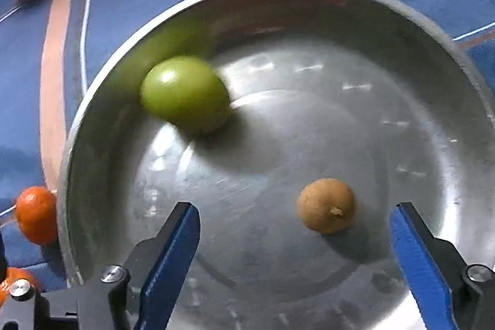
Which way, left or right, should the small brown fruit at pixel <327, 206> be pushed, as seen from the camera, to bring it to the middle of the picture? Answer: left
If this photo were mirrored left-to-right, would the green fruit at pixel <186, 102> then appear to the right of the small brown fruit at pixel <327, 206>? Answer: yes
Hooking the steel basin at pixel <474, 74> and towing it leftward across the picture would take it which way, toward the centre or away from the centre? Answer: toward the centre
Would the part of the steel basin at pixel <474, 74> survive a crop that discards the left half of the image? Answer: yes
